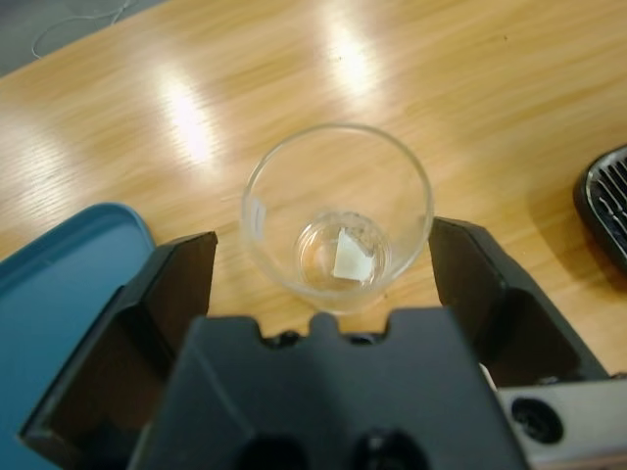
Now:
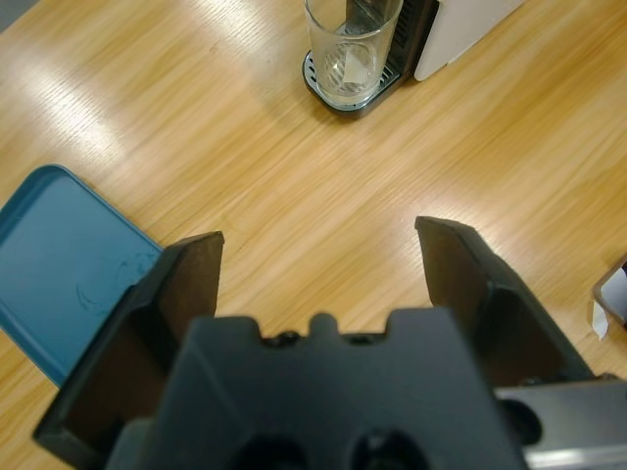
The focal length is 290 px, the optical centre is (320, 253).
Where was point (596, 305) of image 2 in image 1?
out of view
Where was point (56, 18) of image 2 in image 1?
[208, 14]
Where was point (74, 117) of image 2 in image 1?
[183, 147]
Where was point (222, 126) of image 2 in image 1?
[394, 229]
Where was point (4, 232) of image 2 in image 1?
[22, 274]
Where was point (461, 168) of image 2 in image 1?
out of view
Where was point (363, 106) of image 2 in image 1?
out of view
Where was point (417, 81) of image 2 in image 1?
out of view
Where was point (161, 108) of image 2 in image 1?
[306, 172]
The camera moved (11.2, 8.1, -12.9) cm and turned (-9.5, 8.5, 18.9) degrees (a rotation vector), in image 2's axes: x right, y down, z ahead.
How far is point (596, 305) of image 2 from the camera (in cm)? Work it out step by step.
Same point in image 1: out of view, so can't triangulate
Depth ≈ 27.6 cm
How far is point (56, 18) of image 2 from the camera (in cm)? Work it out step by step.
Same point in image 1: (208, 14)
Lens distortion: too large to triangulate
Depth ≈ 33.4 cm
